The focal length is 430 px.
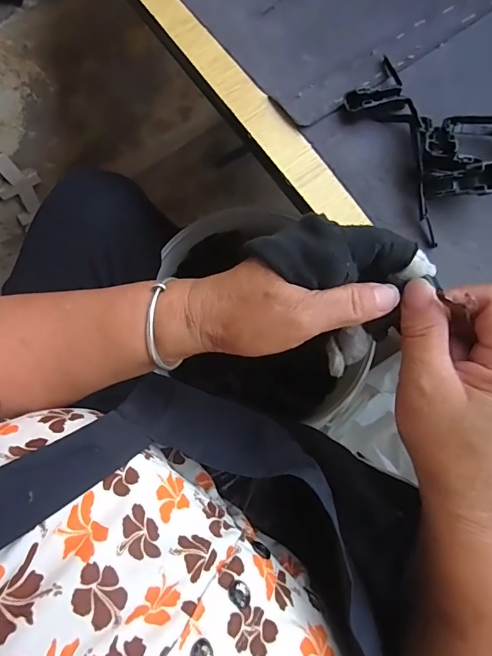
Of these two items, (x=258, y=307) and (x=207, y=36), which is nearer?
(x=258, y=307)

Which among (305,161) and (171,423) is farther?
(305,161)

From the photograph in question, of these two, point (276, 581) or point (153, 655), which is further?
point (276, 581)

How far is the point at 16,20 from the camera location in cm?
46.5

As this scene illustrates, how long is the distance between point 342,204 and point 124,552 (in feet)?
0.861

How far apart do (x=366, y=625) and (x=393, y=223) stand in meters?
0.271

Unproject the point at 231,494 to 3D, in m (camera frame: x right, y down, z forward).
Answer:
(-0.011, 0.117, 0.313)

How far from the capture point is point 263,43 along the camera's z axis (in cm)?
34.3

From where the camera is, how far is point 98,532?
0.638 feet

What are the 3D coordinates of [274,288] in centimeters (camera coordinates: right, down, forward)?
(1.4, -2.1, 21.9)

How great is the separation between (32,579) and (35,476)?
0.120 feet

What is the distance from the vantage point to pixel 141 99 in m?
0.668

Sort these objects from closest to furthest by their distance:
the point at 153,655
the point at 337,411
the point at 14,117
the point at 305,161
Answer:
the point at 153,655
the point at 305,161
the point at 337,411
the point at 14,117

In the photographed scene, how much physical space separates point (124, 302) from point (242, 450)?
0.384 feet

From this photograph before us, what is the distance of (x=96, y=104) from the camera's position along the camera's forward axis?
2.079 feet

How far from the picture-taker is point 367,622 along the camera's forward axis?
296 millimetres

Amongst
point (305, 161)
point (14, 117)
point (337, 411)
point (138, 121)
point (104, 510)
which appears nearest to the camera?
point (104, 510)

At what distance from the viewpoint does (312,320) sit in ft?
0.723

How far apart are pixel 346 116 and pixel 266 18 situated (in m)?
0.119

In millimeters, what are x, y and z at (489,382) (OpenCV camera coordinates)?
(116, 25, 212)

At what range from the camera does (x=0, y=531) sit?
0.514 feet

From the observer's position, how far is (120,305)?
0.249 m

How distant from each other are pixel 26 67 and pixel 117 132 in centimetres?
20.2
